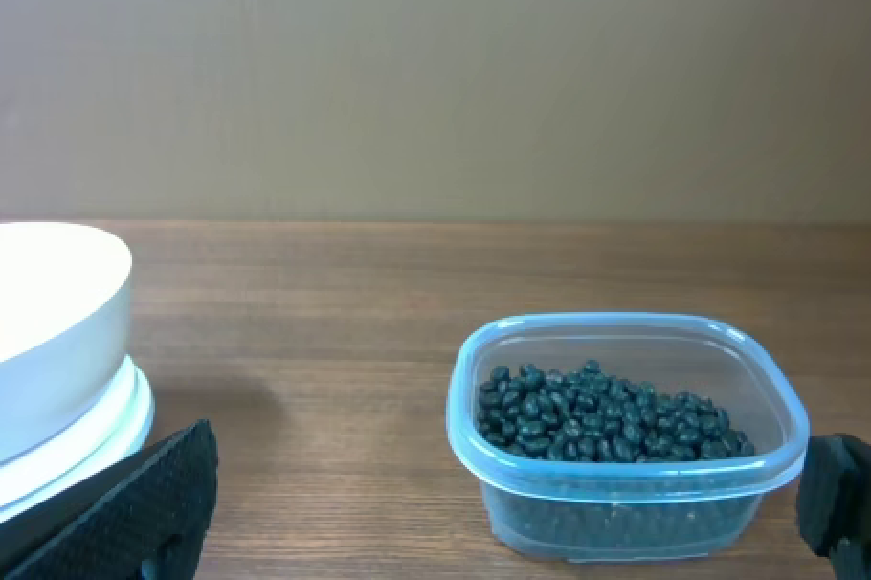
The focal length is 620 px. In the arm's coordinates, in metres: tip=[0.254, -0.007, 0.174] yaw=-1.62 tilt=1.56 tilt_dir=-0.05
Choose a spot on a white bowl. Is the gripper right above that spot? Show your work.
White bowl: at (20, 284)
Where the gripper would land: below the picture
Gap right in the picture ≈ -0.293 m
Gap up in the picture ≈ 0.244 m
Picture right, in the arm's axes = (cos(yaw), sin(yaw)) = (cos(-1.62), sin(-1.62)) = (-0.049, -0.999)
Picture up, in the arm's axes = (-sin(yaw), cos(yaw)) = (0.999, -0.049)
Move = gap right × picture right + gap up × picture up = -0.293 × (-0.049, -0.999) + 0.244 × (0.999, -0.049) = (0.258, 0.281) m
Goal = tip + move = (0.254, -0.007) + (0.258, 0.281) = (0.512, 0.274) m
Length of the move = √(0.258² + 0.281²) = 0.381 m
Lined up (within 0.02 m)? 0.381 ≥ 0.02, so no
